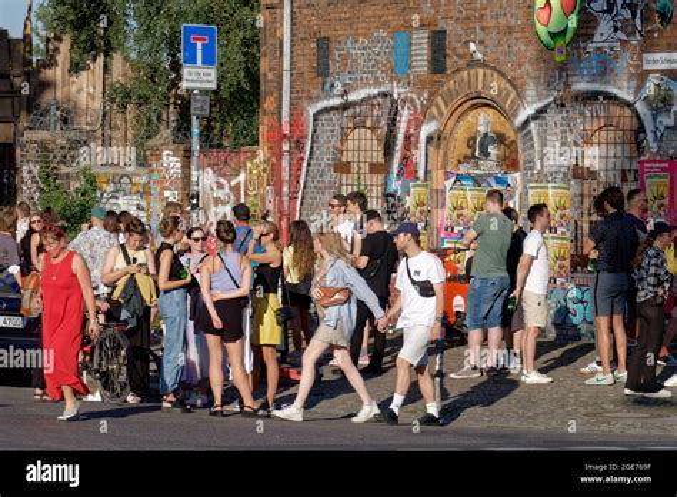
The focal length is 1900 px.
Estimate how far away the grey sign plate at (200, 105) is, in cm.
2510.9
